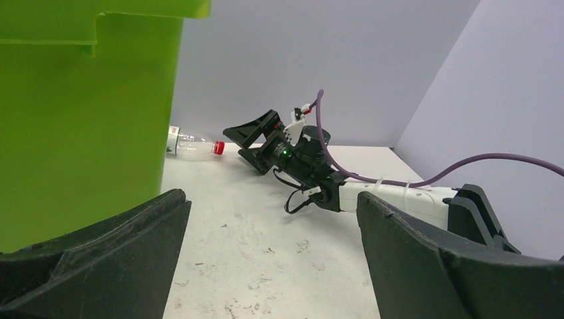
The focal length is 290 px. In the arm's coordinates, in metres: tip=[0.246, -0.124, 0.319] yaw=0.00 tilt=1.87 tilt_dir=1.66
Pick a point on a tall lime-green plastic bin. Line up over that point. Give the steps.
Tall lime-green plastic bin: at (88, 51)
Spot straight below the gripper: below the image
Error right in the image: about -0.135 m
Error up in the image: about 0.083 m
Image right, in the arm's axes = (cos(yaw), sin(yaw)) = (cos(0.00), sin(0.00)) = (1.000, 0.000)
Image up, in the arm's axes = (-sin(yaw), cos(yaw)) = (0.000, 1.000)
Move = error right * image right + error up * image up = -0.135 * (1.000, 0.000) + 0.083 * (0.000, 1.000) = (-0.135, 0.083) m
New position = tip + move = (0.246, -0.124) + (-0.135, 0.083) = (0.111, -0.041) m
Length of the move = sqrt((-0.135)^2 + 0.083^2) = 0.158 m
Lined up to begin with (within 0.02 m)? 0.158 >= 0.02, so no
